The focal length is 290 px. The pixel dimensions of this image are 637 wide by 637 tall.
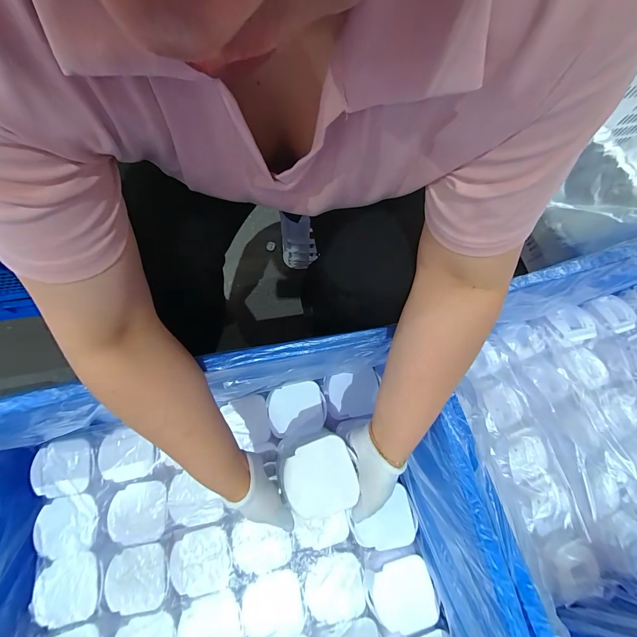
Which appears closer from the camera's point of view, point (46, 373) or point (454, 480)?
point (454, 480)

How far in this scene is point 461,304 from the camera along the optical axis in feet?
0.946

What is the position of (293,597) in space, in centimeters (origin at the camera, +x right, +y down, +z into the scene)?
(-4.0, 44.2, 46.6)

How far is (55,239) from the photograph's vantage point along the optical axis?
191 millimetres

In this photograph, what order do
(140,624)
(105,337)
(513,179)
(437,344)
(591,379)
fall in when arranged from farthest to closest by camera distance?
(591,379), (140,624), (437,344), (105,337), (513,179)

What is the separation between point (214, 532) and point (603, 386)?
78.0 centimetres

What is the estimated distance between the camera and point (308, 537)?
0.488 metres

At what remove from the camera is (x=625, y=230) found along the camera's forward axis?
56.0cm

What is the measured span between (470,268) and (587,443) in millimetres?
524

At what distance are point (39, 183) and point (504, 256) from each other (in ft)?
1.113

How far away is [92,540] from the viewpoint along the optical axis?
473 mm

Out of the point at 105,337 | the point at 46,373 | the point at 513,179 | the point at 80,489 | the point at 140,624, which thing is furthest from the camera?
the point at 46,373

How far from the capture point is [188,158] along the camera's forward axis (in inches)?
9.01

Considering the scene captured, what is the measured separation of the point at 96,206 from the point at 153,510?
1.646ft

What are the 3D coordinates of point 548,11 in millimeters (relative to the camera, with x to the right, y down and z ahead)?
(95, -127, 122)

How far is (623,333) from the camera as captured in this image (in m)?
0.620

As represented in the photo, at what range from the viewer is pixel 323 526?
0.495m

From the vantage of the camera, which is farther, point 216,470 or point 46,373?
point 46,373

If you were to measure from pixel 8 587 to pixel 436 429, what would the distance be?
657mm

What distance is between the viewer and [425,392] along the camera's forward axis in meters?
0.321

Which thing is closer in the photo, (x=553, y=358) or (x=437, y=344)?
(x=437, y=344)

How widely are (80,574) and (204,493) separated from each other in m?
0.208

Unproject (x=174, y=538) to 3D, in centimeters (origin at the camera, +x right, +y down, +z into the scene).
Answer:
(-23.4, 35.8, 47.8)
